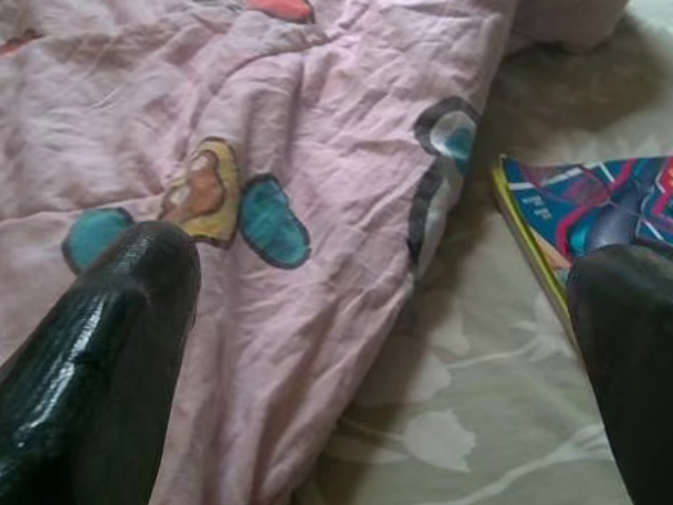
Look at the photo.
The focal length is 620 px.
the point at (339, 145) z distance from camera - 13.6 inches
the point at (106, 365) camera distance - 2.6 inches
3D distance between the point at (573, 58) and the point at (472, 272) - 10.6 inches
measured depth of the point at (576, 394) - 10.9 inches
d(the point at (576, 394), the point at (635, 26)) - 15.9 inches
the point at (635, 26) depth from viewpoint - 21.2 inches
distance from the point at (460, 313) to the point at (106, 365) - 10.4 inches
